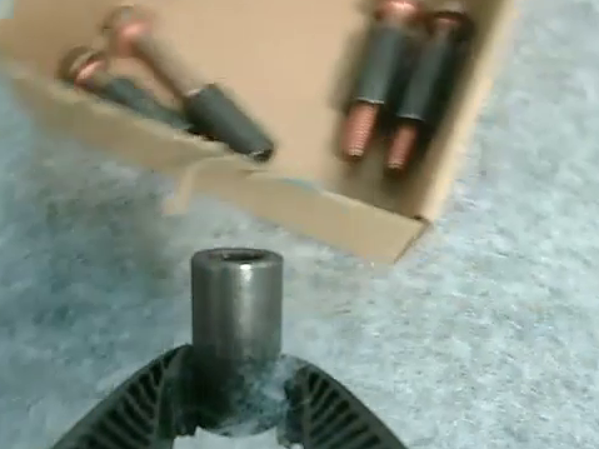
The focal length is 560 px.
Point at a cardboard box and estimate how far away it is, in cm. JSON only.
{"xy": [269, 26], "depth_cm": 23.9}
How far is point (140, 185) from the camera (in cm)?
22.0
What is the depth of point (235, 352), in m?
0.106
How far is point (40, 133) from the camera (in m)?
0.226
